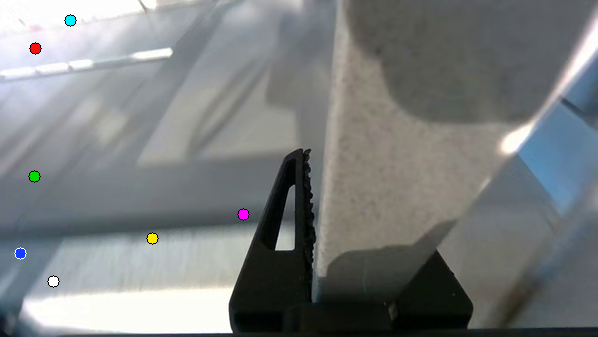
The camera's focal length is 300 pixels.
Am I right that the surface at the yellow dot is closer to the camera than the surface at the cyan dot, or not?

Yes.

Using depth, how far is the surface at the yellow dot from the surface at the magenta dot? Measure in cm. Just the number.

5.9

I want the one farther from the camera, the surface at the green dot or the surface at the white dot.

surface at the green dot

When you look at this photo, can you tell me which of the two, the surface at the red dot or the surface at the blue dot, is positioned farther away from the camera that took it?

surface at the red dot

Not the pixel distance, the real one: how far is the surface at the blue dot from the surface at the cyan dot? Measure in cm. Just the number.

81.0

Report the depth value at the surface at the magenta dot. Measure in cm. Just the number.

21.1

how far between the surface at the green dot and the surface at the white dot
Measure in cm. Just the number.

16.5

